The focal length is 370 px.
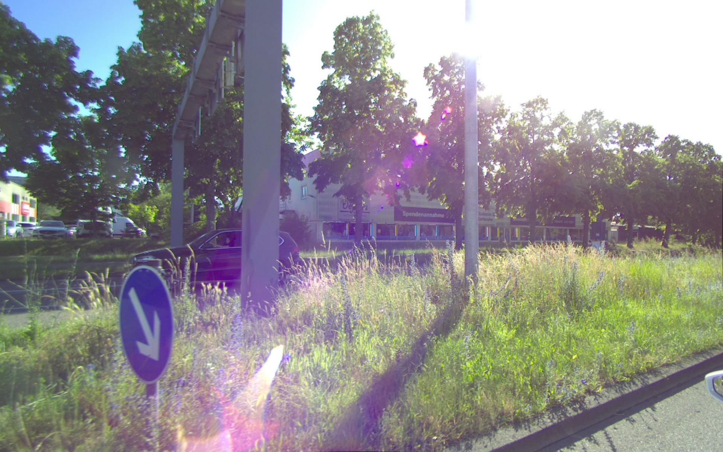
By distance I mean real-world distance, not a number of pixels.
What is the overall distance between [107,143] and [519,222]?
150 feet

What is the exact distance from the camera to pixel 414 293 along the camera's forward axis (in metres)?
6.23

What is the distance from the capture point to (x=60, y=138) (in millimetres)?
19294

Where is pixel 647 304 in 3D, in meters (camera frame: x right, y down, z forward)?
(4.42, 1.13, 5.78)

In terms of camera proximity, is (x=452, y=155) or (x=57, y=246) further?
(x=452, y=155)

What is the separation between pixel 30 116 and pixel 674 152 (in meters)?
69.7

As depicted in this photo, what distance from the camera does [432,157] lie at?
79.1 feet

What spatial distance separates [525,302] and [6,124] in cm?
1936

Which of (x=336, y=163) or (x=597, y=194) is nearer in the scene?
(x=336, y=163)

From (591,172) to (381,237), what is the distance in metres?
25.1

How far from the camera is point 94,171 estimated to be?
2383 cm

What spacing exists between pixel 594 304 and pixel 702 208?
6935 centimetres

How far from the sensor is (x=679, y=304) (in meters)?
6.16

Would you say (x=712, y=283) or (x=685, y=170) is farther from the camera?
(x=685, y=170)

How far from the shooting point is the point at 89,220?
24.0 metres

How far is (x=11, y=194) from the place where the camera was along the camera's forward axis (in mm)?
57577

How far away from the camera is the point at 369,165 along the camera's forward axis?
26.8m

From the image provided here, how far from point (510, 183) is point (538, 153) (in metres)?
5.00

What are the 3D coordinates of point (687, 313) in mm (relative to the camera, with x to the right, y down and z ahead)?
(4801, 1219, 5511)

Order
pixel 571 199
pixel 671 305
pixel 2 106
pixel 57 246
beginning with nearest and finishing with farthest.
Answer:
pixel 671 305 < pixel 2 106 < pixel 57 246 < pixel 571 199

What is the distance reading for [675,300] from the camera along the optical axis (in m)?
6.51

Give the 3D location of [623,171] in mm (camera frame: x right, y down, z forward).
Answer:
(32633, -6965, 46614)

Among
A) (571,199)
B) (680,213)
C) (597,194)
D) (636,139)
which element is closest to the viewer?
(571,199)
